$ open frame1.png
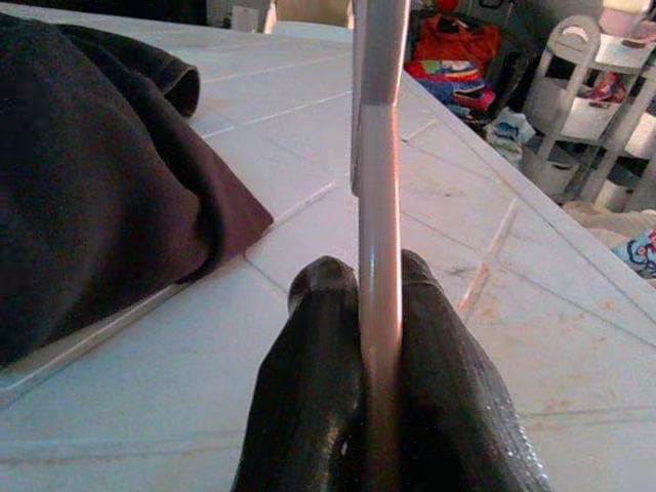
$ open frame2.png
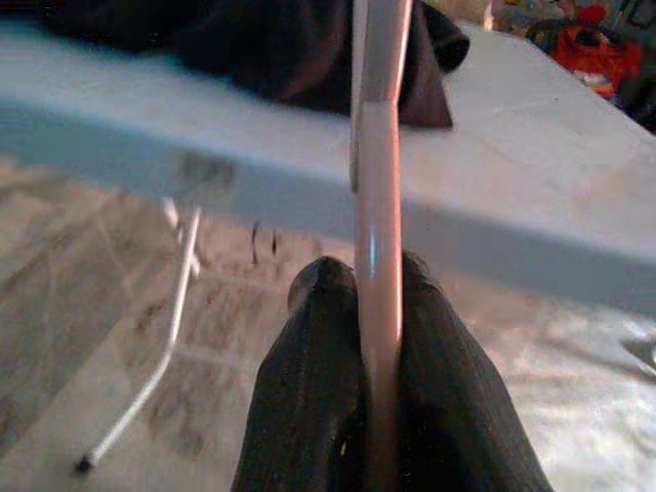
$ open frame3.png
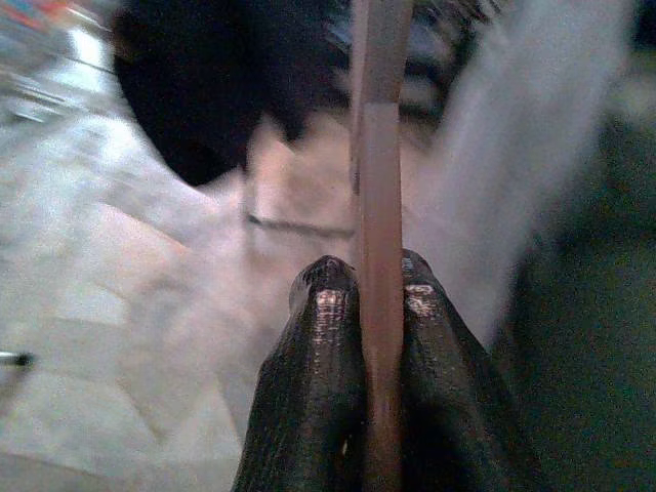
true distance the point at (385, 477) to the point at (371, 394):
0.012 m
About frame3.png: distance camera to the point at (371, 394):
0.063 m
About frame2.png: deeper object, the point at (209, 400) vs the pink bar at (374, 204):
The point at (209, 400)
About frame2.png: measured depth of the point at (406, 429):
0.060 m
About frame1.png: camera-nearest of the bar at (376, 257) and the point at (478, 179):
The bar at (376, 257)
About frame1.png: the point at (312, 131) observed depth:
0.334 m
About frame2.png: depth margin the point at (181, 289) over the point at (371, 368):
0.675 m
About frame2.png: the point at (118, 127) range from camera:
0.168 m
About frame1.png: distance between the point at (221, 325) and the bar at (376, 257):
0.098 m
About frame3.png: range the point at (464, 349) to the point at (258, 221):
1.109 m
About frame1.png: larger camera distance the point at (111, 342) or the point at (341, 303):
The point at (111, 342)
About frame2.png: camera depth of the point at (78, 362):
0.867 m
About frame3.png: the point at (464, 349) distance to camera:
0.062 m
